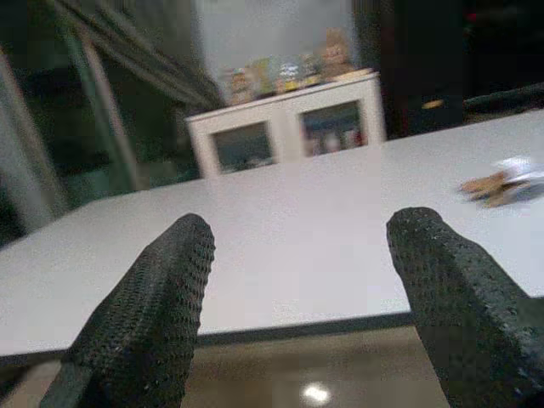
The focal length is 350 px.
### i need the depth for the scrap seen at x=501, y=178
45.8 centimetres or so.

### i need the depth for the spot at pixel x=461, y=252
7.2 centimetres or so.

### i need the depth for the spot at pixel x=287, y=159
135.8 centimetres or so.

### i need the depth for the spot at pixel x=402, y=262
9.6 centimetres or so.

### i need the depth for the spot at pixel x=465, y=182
54.2 centimetres or so.

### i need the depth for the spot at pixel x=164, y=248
7.9 centimetres or so.

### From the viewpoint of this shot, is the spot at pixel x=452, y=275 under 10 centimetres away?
yep

